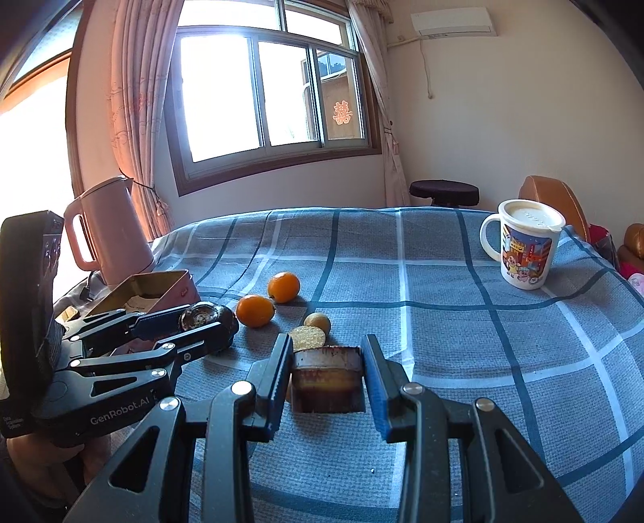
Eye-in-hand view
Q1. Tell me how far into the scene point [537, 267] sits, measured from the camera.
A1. 0.7 ft.

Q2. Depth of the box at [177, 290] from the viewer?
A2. 0.9 ft.

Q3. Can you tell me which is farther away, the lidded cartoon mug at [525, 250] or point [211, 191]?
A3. Point [211, 191].

